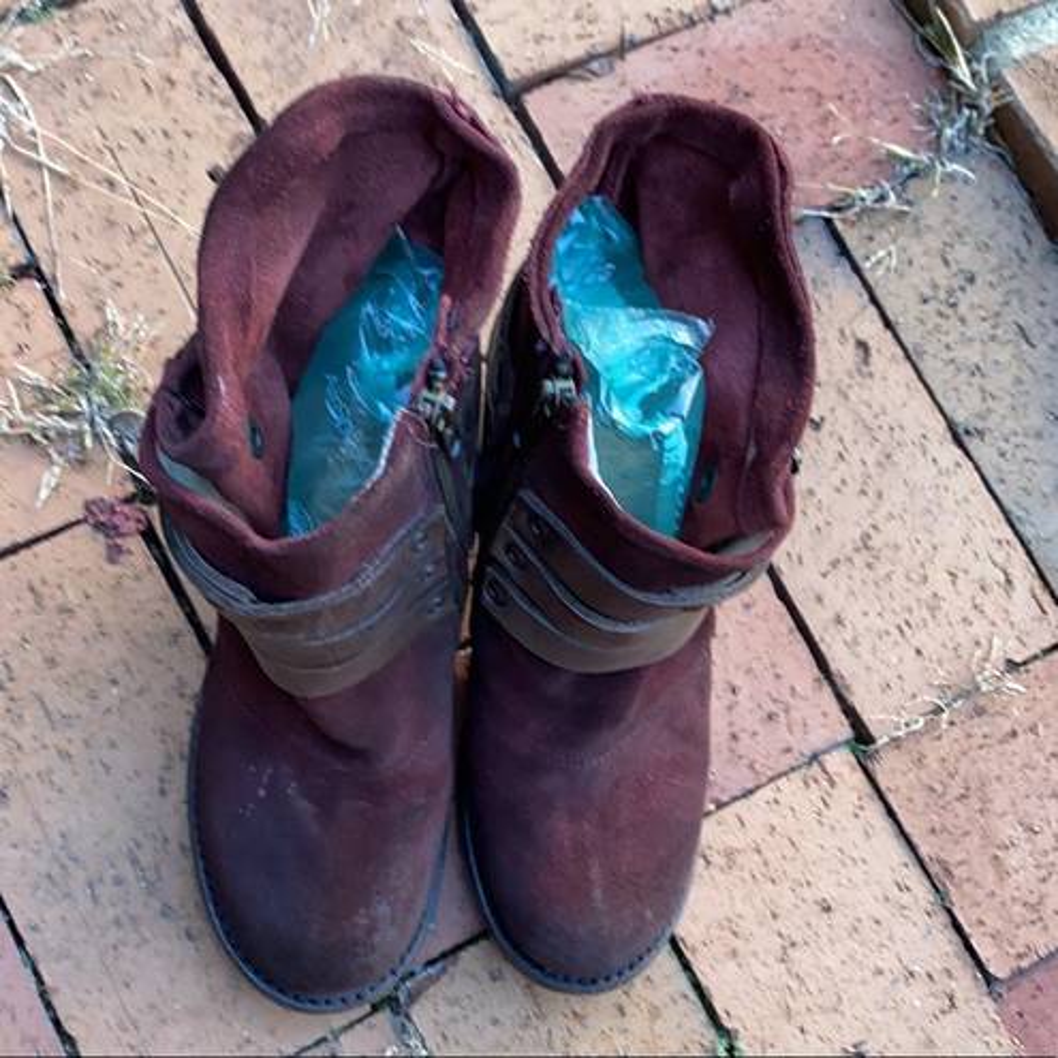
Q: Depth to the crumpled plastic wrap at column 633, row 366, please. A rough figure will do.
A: 30 inches.
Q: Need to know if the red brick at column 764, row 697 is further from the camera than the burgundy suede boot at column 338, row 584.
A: Yes.
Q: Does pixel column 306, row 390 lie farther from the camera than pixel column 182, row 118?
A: No.
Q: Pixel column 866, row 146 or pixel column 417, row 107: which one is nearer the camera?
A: Pixel column 417, row 107.
